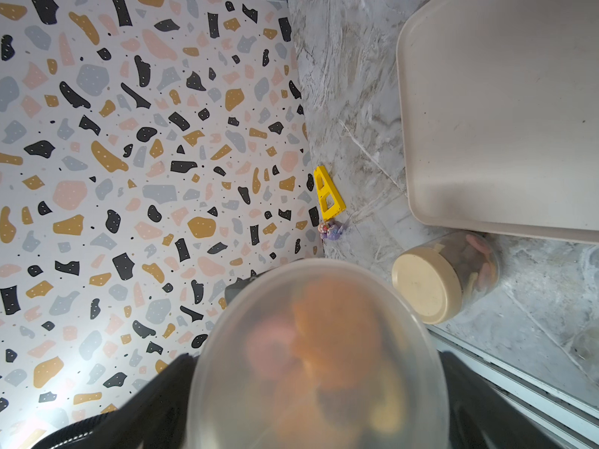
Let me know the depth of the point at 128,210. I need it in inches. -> around 23.9 inches
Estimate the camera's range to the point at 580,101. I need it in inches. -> around 8.1 inches
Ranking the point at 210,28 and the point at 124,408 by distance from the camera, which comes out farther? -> the point at 210,28
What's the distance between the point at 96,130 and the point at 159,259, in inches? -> around 11.6 inches
